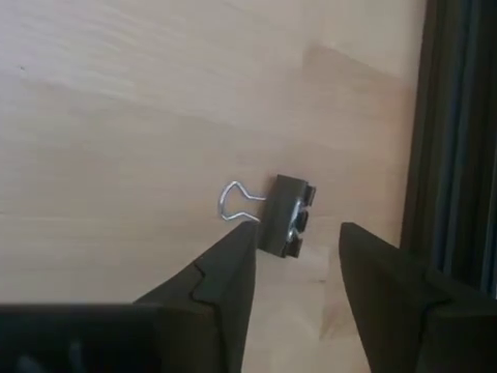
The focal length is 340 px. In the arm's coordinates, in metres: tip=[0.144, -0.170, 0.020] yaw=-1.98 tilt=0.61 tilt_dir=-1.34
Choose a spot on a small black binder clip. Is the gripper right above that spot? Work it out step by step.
Small black binder clip: at (289, 213)
Spot straight below the gripper: (251, 230)
Gap right in the image ≈ 0.013 m
Gap up in the image ≈ 0.008 m
Image right, in the arm's axes = (cos(yaw), sin(yaw)) = (cos(-1.98), sin(-1.98)) = (-0.398, -0.917)
Image up, in the arm's axes = (-sin(yaw), cos(yaw)) = (0.917, -0.398)
Move = gap right × image right + gap up × image up = 0.013 × (-0.398, -0.917) + 0.008 × (0.917, -0.398) = (0.002, -0.015) m
Target = tip + move = (0.144, -0.170) + (0.002, -0.015) = (0.146, -0.185) m
Distance to move = √(0.002² + (-0.015)²) = 0.015 m
Lined up (within 0.02 m)? 0.015 < 0.02, so yes
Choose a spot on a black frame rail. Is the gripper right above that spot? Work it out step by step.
Black frame rail: at (461, 146)
Spot straight below the gripper: (251, 230)
Gap right in the image ≈ 0.126 m
Gap up in the image ≈ 0.041 m
Image right, in the arm's axes = (cos(yaw), sin(yaw)) = (cos(-1.98), sin(-1.98)) = (-0.398, -0.917)
Image up, in the arm's axes = (-sin(yaw), cos(yaw)) = (0.917, -0.398)
Move = gap right × image right + gap up × image up = 0.126 × (-0.398, -0.917) + 0.041 × (0.917, -0.398) = (-0.013, -0.132) m
Target = tip + move = (0.144, -0.170) + (-0.013, -0.132) = (0.131, -0.302) m
Distance to move = √((-0.013)² + (-0.132)²) = 0.133 m
Lined up (within 0.02 m)? 0.133 ≥ 0.02, so no
